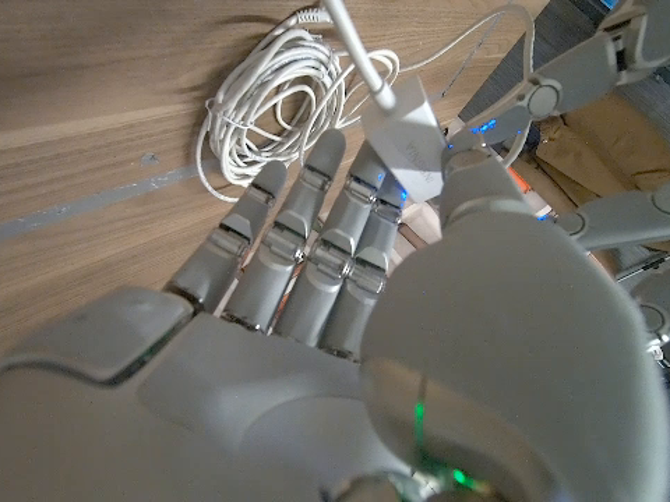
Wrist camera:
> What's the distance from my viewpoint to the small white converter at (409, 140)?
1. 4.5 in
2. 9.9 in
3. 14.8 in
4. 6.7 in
1. 4.5 in
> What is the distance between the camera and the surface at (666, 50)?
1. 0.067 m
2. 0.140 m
2. 0.140 m
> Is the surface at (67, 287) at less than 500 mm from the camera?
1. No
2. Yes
2. Yes
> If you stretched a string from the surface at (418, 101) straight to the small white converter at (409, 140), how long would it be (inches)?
0.5 in
